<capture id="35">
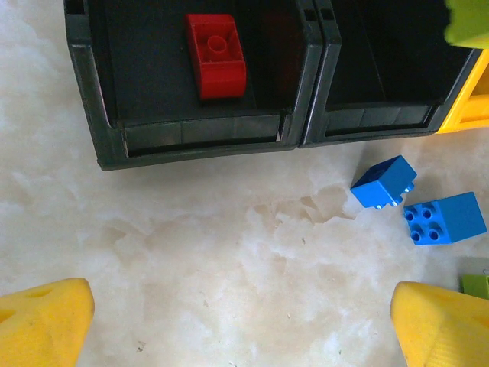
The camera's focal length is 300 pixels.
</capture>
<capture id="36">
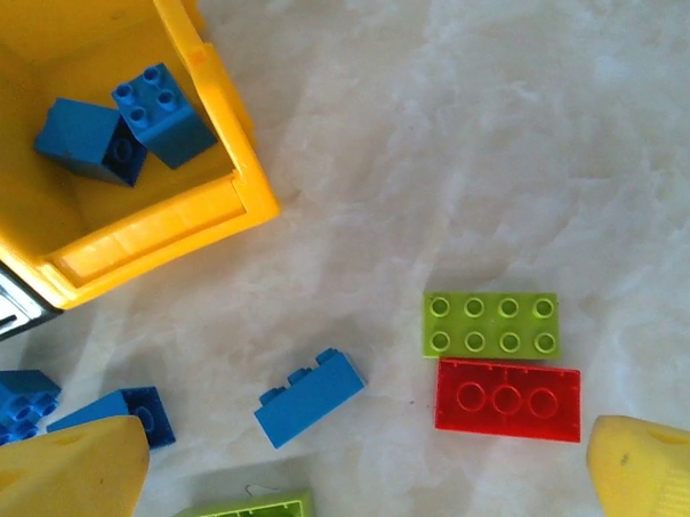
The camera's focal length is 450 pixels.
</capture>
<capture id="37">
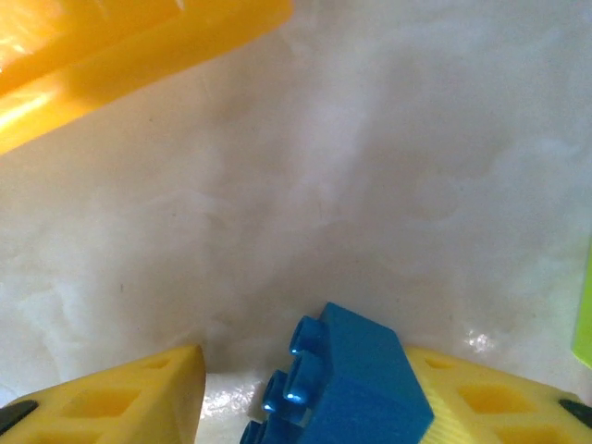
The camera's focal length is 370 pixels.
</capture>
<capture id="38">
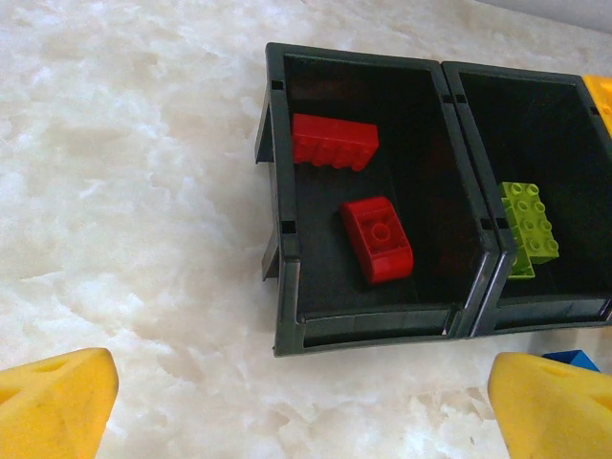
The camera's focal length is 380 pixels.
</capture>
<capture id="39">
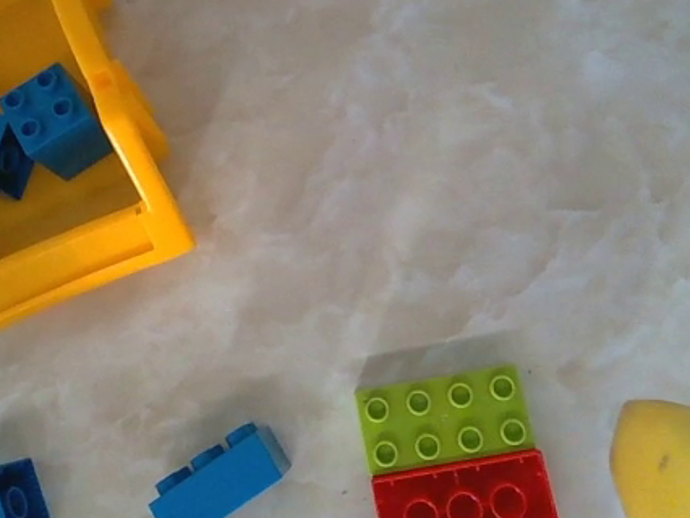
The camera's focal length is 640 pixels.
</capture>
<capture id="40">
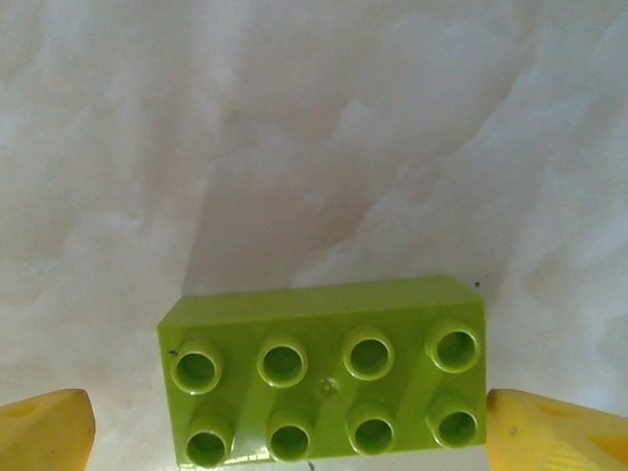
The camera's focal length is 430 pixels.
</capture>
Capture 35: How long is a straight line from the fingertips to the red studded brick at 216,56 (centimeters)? Estimated at 16.1 centimeters.
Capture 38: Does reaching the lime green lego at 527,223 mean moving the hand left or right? Right, I think.
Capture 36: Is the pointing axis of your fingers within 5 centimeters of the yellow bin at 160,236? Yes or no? no
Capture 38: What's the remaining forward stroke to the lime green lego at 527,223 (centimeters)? About 19.4 centimeters along the axis.
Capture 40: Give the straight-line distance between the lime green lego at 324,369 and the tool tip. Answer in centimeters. Looks like 1.9 centimeters.
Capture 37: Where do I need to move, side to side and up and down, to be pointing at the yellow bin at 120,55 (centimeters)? Shift 2.6 centimeters to the left and 7.2 centimeters up.
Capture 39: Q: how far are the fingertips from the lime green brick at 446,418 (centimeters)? Close to 16.7 centimeters.
